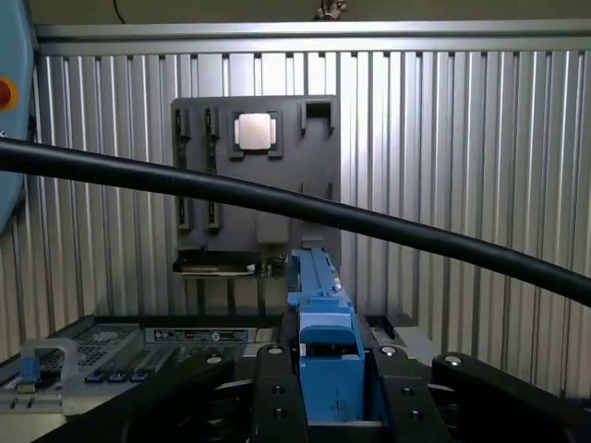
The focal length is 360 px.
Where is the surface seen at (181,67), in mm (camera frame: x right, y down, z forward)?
(-140, -194, 445)

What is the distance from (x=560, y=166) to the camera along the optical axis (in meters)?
0.456

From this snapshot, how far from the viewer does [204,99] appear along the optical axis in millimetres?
443

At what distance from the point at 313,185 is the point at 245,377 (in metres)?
0.360

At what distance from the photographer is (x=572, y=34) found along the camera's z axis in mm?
448

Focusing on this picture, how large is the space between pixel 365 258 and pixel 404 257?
2.01 inches

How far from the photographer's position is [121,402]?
8.2 centimetres

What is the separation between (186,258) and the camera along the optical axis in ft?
1.319

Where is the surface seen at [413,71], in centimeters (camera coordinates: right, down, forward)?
(14.6, -19.1, 44.7)

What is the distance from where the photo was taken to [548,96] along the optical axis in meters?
0.451

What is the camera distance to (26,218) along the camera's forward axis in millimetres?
466

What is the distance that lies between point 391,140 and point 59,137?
1.376ft

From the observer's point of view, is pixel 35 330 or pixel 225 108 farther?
pixel 35 330

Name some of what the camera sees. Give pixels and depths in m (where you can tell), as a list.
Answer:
- disk (322,315): 0.119 m
- black cable (369,221)
- grey parts holder (254,166): 0.450 m

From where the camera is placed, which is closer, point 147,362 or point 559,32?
point 147,362

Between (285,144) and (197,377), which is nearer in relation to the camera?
(197,377)

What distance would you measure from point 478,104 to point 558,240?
0.664ft

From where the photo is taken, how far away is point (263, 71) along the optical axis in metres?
0.446
